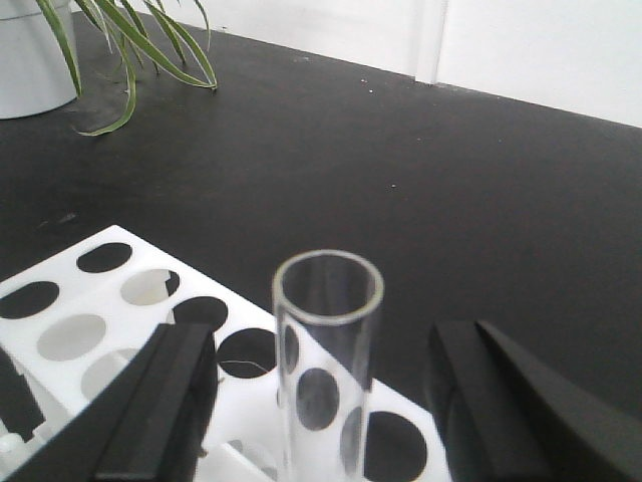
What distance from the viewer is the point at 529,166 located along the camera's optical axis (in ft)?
1.596

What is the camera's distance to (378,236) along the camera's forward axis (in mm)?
391

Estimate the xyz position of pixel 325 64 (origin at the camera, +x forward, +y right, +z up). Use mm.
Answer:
(733, 7, 236)

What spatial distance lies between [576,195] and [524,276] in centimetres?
13.6

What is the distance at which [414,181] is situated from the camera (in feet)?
1.516

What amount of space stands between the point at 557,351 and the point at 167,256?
231mm

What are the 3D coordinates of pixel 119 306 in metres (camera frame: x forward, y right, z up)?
(0.197, -0.079, -0.032)

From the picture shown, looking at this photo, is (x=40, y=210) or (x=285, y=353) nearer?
(x=285, y=353)

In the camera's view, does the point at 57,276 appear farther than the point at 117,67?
No

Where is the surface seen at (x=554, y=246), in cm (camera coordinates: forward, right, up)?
(38.2, 17.8, -1.7)

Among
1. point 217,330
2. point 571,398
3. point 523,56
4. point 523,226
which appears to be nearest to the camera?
point 571,398

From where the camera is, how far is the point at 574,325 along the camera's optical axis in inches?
12.45

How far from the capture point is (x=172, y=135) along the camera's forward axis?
538 millimetres

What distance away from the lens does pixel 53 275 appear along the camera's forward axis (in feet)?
0.696

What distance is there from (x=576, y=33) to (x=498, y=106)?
10.9 centimetres

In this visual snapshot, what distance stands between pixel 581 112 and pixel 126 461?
0.636 metres

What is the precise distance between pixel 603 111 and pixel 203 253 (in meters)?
0.481

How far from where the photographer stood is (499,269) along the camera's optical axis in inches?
14.18

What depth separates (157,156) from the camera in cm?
50.0

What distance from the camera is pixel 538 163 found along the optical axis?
1.608 feet

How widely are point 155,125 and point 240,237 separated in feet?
0.796

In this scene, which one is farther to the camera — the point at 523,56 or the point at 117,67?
the point at 117,67

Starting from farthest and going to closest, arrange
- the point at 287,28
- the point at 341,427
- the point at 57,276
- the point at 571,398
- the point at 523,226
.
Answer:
1. the point at 287,28
2. the point at 523,226
3. the point at 57,276
4. the point at 341,427
5. the point at 571,398
